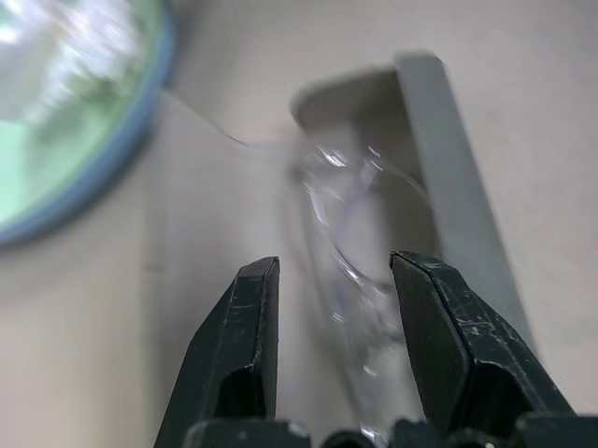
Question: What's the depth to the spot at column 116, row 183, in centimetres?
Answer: 18.2 centimetres

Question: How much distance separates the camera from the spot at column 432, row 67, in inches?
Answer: 5.1 inches

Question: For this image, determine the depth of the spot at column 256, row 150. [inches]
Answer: 6.5 inches

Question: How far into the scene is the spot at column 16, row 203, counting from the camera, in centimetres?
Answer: 18.7 centimetres

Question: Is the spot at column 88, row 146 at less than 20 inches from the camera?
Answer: Yes

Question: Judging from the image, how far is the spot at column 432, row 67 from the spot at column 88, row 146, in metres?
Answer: 0.163 metres

